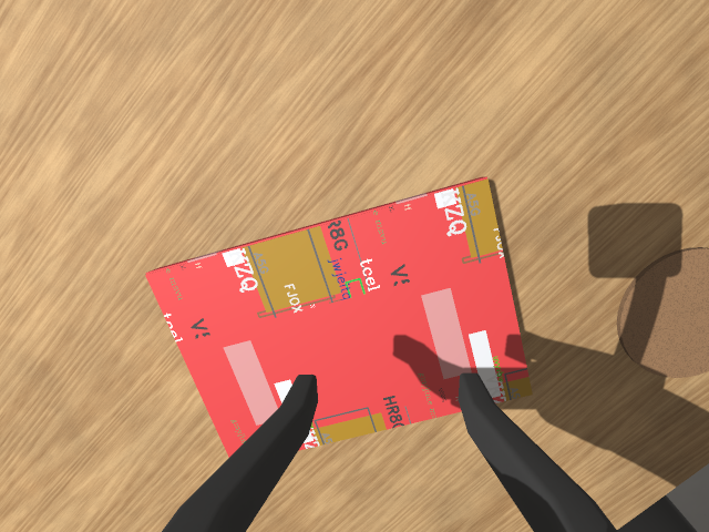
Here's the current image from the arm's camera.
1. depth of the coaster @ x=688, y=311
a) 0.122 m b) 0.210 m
b
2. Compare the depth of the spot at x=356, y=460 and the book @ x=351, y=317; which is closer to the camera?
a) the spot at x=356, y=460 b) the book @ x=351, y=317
b
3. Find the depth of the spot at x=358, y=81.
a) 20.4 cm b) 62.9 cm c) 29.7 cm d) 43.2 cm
a
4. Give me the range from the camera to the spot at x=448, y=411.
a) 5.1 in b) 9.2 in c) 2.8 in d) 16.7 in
b
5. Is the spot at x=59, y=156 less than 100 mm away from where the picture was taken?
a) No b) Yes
a
